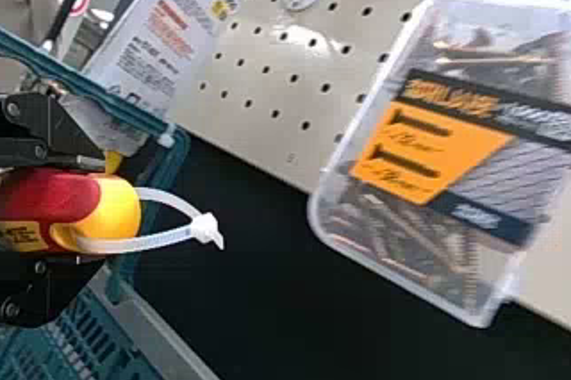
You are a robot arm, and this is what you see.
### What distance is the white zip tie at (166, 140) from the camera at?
Roughly 0.249 meters

